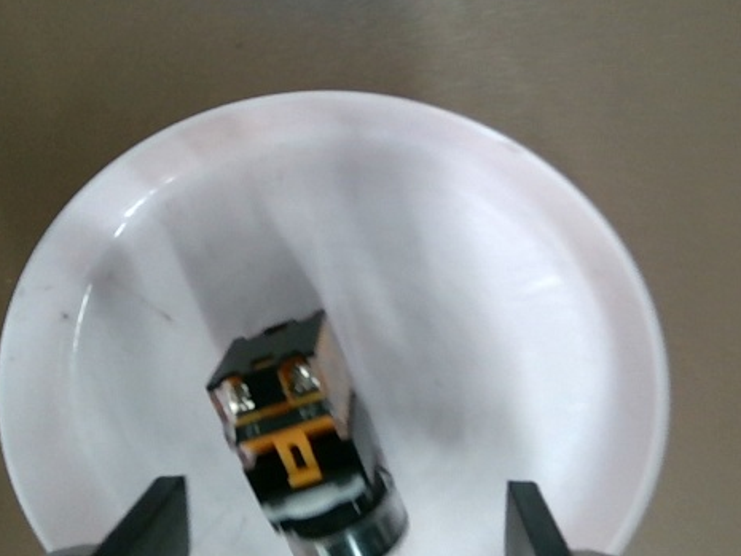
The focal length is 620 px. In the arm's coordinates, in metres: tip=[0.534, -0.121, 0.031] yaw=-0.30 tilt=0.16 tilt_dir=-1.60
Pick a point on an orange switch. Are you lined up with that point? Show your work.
Orange switch: at (297, 443)
Going straight down, the gripper lands at: (352, 502)
Error right in the image ≈ -0.013 m
Error up in the image ≈ 0.020 m
Image right, in the arm's axes = (cos(yaw), sin(yaw)) = (cos(-0.30), sin(-0.30)) = (0.955, -0.296)
Image up, in the arm's axes = (-sin(yaw), cos(yaw)) = (0.296, 0.955)
Move = error right · image right + error up · image up = -0.013 · (0.955, -0.296) + 0.020 · (0.296, 0.955) = (-0.006, 0.023) m
Target = tip + move = (0.534, -0.121) + (-0.006, 0.023) = (0.528, -0.098) m
Length of the move = √((-0.006)² + 0.023²) = 0.024 m
Lined up (within 0.02 m)? 0.024 ≥ 0.02, so no
